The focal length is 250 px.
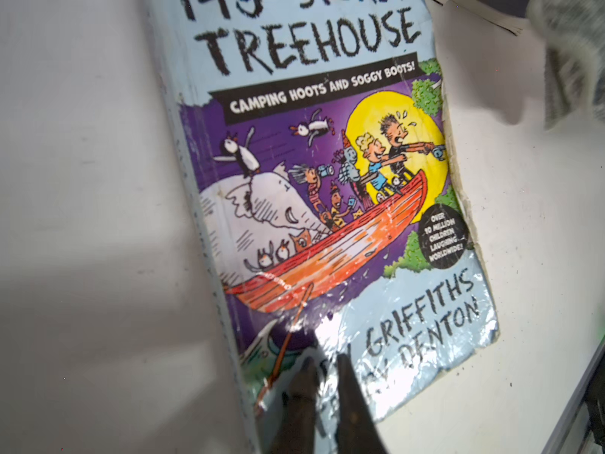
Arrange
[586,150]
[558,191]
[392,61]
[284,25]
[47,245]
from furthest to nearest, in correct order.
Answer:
[586,150] > [558,191] > [392,61] > [284,25] > [47,245]

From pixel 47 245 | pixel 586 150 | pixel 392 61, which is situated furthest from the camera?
pixel 586 150

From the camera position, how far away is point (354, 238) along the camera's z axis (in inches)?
4.49

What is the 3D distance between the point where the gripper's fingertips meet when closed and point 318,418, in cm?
2.5

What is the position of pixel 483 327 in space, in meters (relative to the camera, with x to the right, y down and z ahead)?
(0.114, 0.059, 0.150)

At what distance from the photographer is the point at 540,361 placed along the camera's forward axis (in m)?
0.219

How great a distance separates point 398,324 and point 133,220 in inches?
4.70

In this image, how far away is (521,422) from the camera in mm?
198

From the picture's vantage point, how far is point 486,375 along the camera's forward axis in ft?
0.592

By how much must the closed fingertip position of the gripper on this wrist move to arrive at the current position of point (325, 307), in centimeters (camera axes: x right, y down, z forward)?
(0.2, -1.7, 1.2)

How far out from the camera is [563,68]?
149 millimetres

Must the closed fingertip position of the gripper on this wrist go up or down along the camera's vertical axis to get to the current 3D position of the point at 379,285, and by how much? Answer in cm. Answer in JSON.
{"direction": "up", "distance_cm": 2.3}

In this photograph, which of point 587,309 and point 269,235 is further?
point 587,309

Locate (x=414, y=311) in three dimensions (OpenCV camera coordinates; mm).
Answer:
(58, 40, 126)

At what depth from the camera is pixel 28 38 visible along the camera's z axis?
0.278 ft

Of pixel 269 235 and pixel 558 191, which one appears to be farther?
pixel 558 191

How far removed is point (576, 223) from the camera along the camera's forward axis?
28.9 centimetres

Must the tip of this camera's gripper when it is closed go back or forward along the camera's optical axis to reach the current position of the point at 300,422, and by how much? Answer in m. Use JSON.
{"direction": "back", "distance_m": 0.030}

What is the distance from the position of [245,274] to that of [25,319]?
0.063m

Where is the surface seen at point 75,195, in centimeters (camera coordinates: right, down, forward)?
(-7.2, -0.9, 8.8)

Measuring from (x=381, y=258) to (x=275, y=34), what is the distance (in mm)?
103

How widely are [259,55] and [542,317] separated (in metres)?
0.316

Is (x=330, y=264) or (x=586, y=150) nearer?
(x=330, y=264)

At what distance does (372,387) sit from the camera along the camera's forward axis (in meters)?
0.115

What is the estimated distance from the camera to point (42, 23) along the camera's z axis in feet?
0.283

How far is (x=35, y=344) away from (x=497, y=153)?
30.4 cm

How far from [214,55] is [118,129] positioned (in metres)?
0.042
